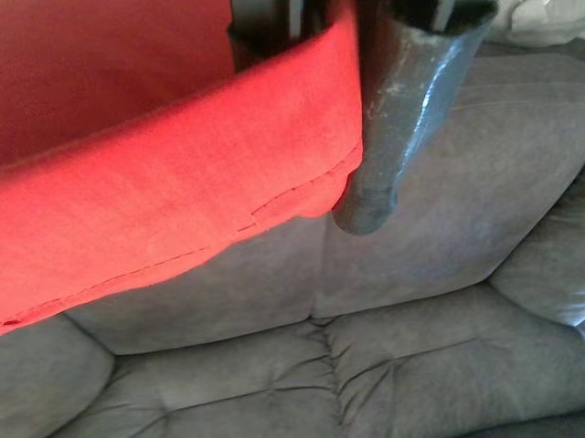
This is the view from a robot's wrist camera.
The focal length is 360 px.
Tell me the distance from the camera to pixel <315, 246>. Reply in plain English.
It's 64.0 centimeters away.
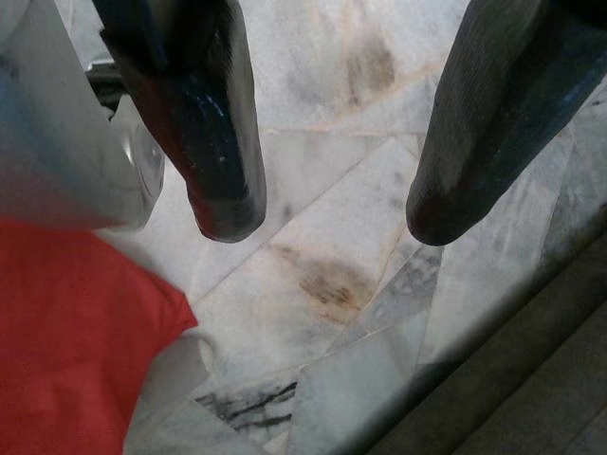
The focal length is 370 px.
Tell me the distance from the camera to pixel <310, 175>. Reply in plain English.
It's 66.8 centimeters away.
